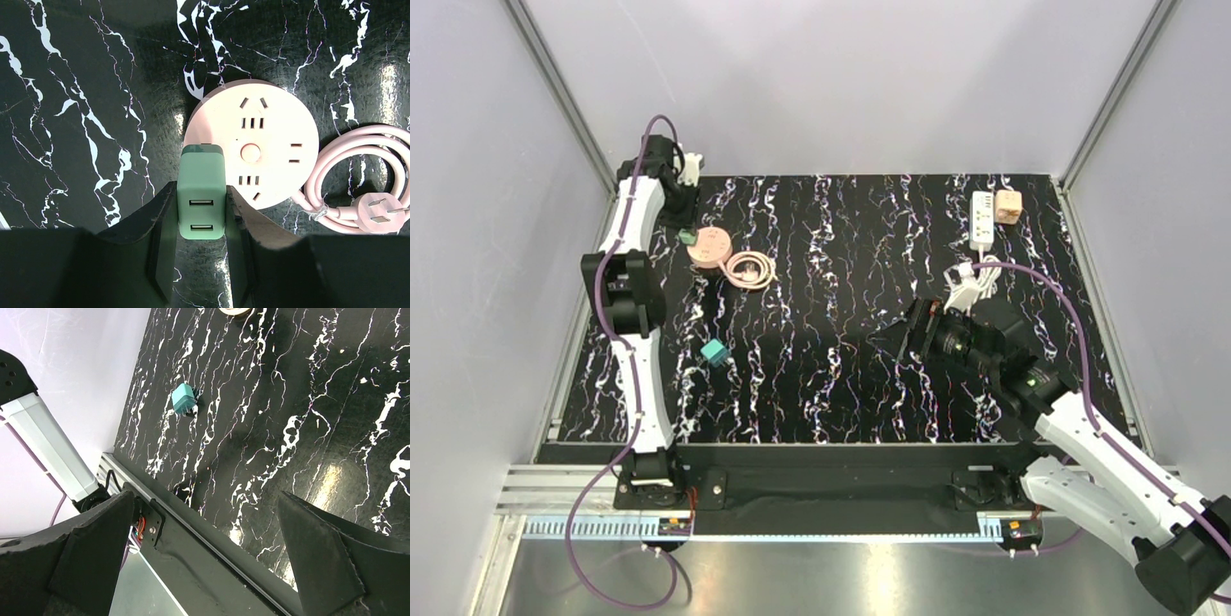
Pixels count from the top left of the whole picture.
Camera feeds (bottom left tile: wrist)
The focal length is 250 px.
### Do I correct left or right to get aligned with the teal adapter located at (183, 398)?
Left

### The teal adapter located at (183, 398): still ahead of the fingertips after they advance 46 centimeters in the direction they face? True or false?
False

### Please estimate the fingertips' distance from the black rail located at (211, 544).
Approx. 29.7 centimeters

